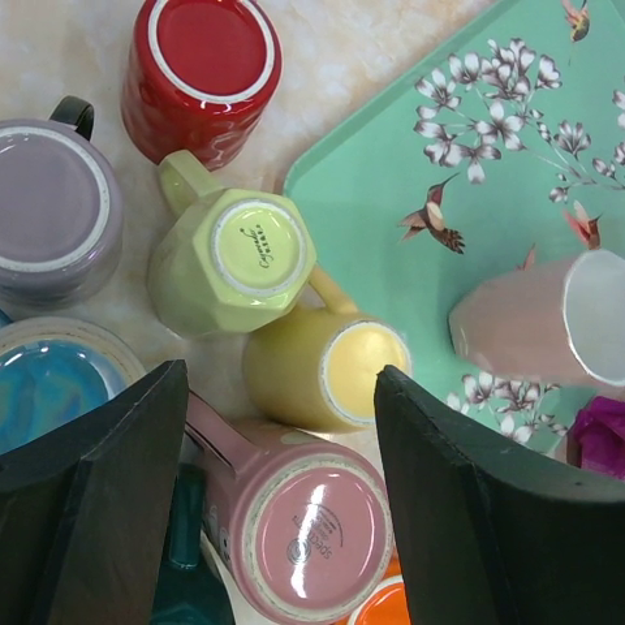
**If we want the blue-glazed mug near x=31, y=374 and the pink mug near x=298, y=526 less likely to touch, which way should the blue-glazed mug near x=31, y=374 be nudged sideways in the picture, left or right?**
left

**If someone looks at this photo as it is, which side, right or left, should they search for the mint-green tray near x=512, y=107?**
right

**If a sheet were pulled sideways across the picture so it covered the blue-glazed mug near x=31, y=374 before the pink mug near x=298, y=526, which side would it come from, left or right?**
left

**Once the photo is flipped top to bottom, which side of the frame holds the red mug near x=203, y=74, left or right?**
left

**Judging by the camera image, is 'the gripper is not to the left of the red mug near x=203, y=74' false or true?**
true

